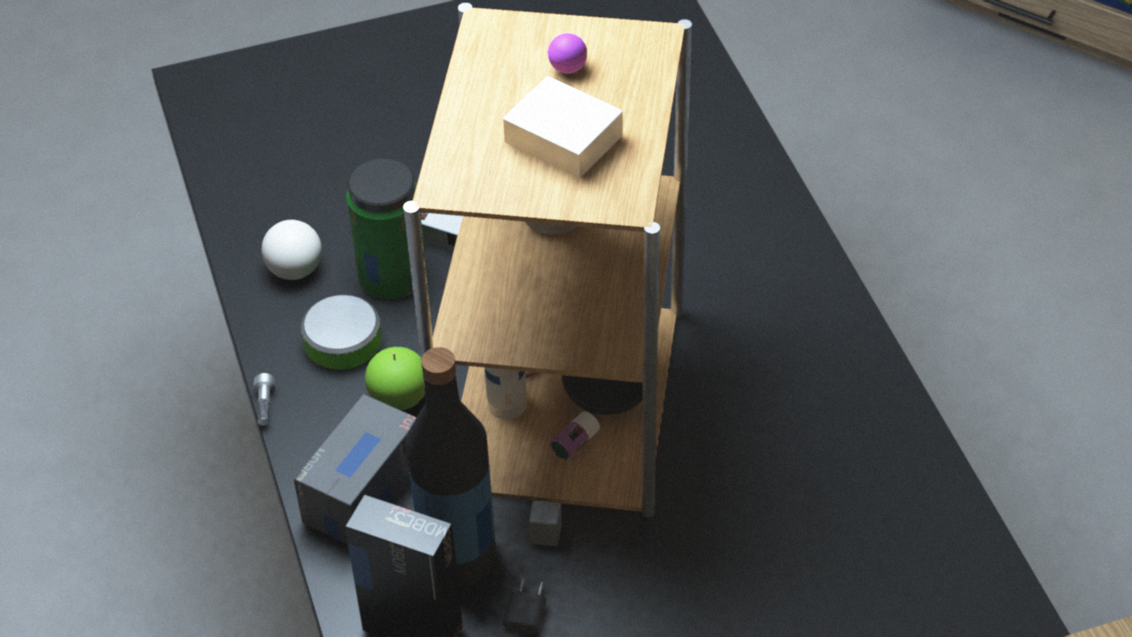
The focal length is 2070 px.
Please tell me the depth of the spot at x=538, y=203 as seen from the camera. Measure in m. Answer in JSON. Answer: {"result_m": 1.81}
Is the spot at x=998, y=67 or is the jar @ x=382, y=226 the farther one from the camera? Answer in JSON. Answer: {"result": "spot at x=998, y=67"}
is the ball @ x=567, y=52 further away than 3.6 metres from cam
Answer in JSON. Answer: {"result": false}
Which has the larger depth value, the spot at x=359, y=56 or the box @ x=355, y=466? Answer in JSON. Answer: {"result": "spot at x=359, y=56"}
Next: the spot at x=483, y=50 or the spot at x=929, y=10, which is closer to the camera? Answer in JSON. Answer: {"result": "spot at x=483, y=50"}
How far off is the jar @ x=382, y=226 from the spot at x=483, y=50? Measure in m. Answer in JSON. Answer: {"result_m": 0.32}
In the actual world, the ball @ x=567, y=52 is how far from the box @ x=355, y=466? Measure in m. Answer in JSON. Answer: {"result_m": 0.47}
